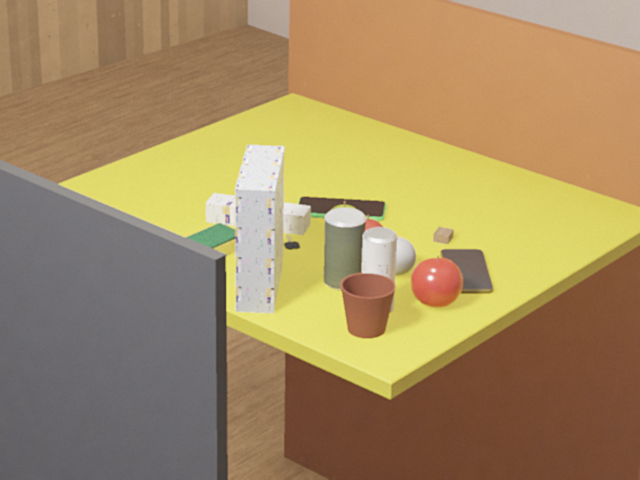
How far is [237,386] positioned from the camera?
13.643 feet

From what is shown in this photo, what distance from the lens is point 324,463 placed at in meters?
3.79

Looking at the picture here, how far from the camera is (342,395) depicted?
144.45 inches

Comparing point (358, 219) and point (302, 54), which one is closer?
point (358, 219)

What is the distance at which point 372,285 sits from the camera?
8.372ft

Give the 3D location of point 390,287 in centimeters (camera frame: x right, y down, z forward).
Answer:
(10.9, 7.3, 252.9)

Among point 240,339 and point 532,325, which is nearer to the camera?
point 532,325

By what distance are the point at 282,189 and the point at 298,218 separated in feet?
0.62

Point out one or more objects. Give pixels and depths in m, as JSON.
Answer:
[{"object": "phone", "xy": [330, 203], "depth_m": 2.947}]

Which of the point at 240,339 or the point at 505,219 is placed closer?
the point at 505,219

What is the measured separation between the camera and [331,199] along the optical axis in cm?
296.3

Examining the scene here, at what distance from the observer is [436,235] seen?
111.17 inches

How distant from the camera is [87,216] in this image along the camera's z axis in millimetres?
2129

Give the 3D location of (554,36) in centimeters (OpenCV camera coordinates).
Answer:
(42.6, -36.9, 298.1)

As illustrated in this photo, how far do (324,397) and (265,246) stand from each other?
4.032ft

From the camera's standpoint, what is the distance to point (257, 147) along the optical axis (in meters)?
2.64

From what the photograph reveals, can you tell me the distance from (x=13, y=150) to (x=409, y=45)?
2.59 m

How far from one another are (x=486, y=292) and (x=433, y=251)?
0.566ft
